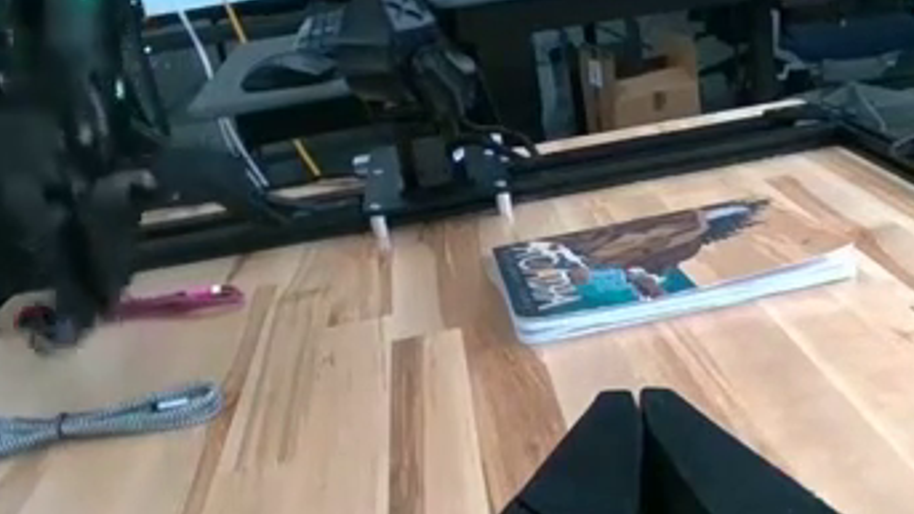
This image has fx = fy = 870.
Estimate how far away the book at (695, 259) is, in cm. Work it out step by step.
Actual size: about 22.8 cm
Edge pixels: (507, 297), (831, 232)
Size in pixels = sqrt((831 - 507)^2 + (297 - 232)^2) = 330 px
Depth = focal length * actual size / size in pixels = 870 * 22.8 / 330 = 60.1 cm
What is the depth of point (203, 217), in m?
0.752
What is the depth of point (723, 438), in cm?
8.9
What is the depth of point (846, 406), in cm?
41.1
